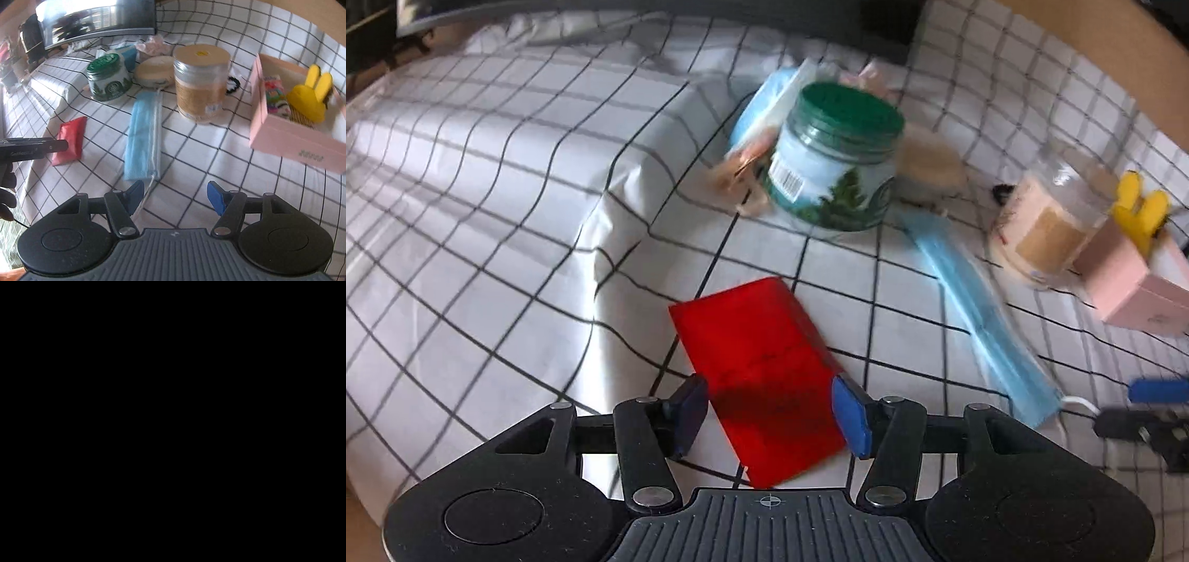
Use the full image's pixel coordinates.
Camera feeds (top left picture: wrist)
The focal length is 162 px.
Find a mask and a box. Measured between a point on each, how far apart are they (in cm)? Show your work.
Mask: at (145, 133), depth ≈ 23.9 cm
Box: at (287, 138), depth ≈ 17.3 cm
Difference across the image ≈ 19.2 cm
Depth difference = 23.9 - 17.3 = 6.6 cm
Straight-line distance = sqrt(difference across the image^2 + depth difference^2) = sqrt(19.2^2 + 6.6^2) = 20.3 cm
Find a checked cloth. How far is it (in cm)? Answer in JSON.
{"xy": [227, 164], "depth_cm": 21.5}
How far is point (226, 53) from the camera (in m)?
0.180
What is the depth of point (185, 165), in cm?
22.2
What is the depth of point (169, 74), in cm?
27.7
